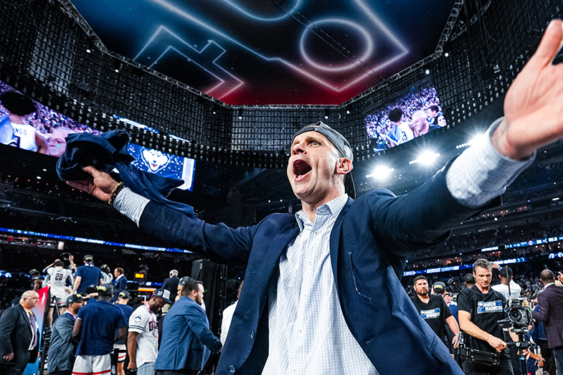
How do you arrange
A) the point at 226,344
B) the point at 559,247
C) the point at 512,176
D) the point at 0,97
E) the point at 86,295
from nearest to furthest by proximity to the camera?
the point at 512,176 → the point at 226,344 → the point at 86,295 → the point at 0,97 → the point at 559,247

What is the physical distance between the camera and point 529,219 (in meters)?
24.3

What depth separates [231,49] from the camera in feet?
27.9

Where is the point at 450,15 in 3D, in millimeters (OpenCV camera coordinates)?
(3122, -3035, 7111)

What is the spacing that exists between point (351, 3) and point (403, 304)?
7095 millimetres

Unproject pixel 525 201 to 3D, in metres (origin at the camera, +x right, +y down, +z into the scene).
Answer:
(16.45, 0.96, 23.95)

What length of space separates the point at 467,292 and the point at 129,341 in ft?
14.3

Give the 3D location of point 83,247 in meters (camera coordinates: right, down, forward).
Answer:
(-10.16, 3.47, 22.86)

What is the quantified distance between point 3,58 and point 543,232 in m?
27.6

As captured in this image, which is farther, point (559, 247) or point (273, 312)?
point (559, 247)

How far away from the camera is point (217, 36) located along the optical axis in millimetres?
8275

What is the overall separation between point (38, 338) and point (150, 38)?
6021mm

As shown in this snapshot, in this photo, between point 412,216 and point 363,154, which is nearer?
point 412,216

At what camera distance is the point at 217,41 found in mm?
8395

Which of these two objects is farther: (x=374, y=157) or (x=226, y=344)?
(x=374, y=157)

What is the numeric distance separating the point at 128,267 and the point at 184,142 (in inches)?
716

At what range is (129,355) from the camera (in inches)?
213

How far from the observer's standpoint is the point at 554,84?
772 millimetres

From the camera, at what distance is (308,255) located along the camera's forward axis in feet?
4.10

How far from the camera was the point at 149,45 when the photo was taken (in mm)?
8658

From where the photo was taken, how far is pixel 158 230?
1615mm

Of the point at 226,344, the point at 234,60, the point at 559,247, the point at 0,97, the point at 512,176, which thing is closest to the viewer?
the point at 512,176

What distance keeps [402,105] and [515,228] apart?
71.1ft
